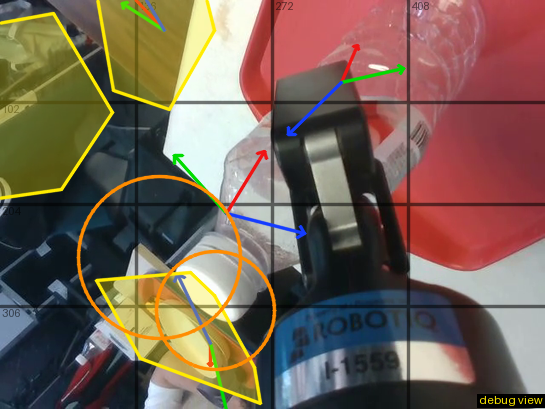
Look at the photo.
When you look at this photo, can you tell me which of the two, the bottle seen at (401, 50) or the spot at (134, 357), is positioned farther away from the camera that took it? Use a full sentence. Comparing how far the bottle seen at (401, 50) and the spot at (134, 357) are from the camera, the farther is the spot at (134, 357).
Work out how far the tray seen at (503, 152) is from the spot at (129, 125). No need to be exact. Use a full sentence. In the real scene, the tray seen at (503, 152) and the spot at (129, 125) are separated by 7 feet, point to point.
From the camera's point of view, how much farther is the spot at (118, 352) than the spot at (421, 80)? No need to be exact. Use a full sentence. The spot at (118, 352) is more remote from the camera than the spot at (421, 80) by 8 feet.
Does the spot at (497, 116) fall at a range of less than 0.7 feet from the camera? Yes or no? No.
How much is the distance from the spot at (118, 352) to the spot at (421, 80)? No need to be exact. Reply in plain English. Straight-line distance, the spot at (118, 352) to the spot at (421, 80): 9 feet.
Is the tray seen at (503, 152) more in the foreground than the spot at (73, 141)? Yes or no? Yes.
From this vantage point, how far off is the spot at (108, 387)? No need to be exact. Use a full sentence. By my estimate, the spot at (108, 387) is 8 feet from the camera.
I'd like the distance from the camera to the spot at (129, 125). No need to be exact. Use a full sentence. From the lens, the spot at (129, 125) is about 8 feet away.
